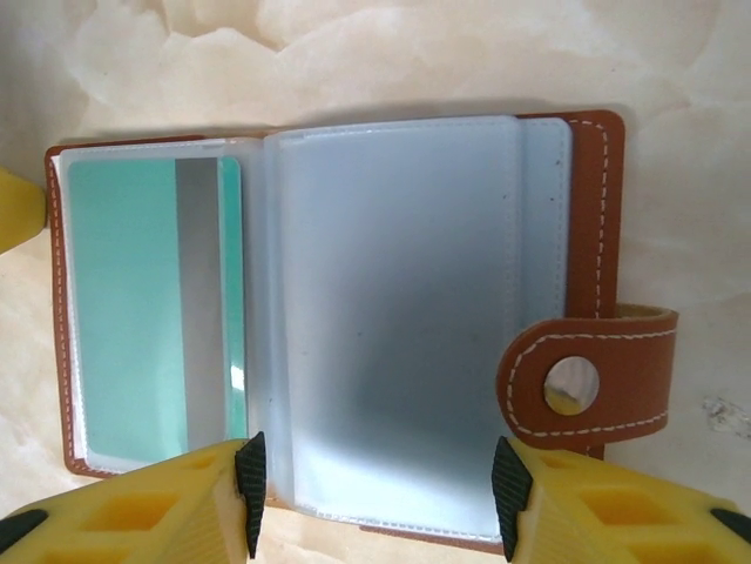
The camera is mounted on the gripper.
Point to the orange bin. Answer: This image doesn't seem to have an orange bin in it.
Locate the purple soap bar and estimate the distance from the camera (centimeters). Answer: I don't see any purple soap bar in this image.
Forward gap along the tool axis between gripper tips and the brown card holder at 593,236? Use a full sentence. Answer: Along the tool axis, the brown card holder at 593,236 sits beyond the tool tip by 2.4 centimetres.
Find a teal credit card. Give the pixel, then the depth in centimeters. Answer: 124,316, 13.0 centimetres
